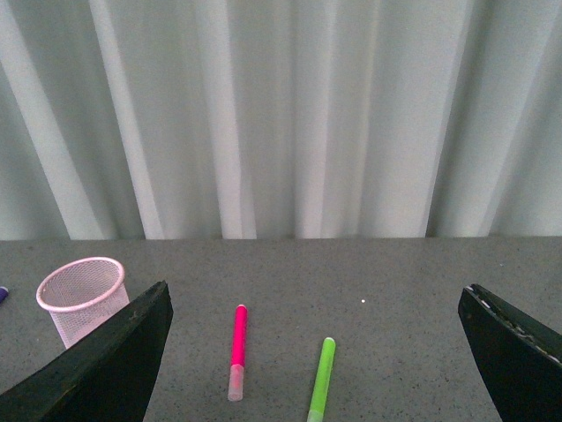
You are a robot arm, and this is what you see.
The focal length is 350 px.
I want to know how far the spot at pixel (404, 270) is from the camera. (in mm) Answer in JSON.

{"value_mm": 556}

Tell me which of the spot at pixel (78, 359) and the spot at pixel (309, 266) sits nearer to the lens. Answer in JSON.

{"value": "spot at pixel (78, 359)"}

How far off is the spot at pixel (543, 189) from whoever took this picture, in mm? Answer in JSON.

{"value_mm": 613}

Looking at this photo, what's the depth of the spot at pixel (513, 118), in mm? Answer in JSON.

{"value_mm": 530}

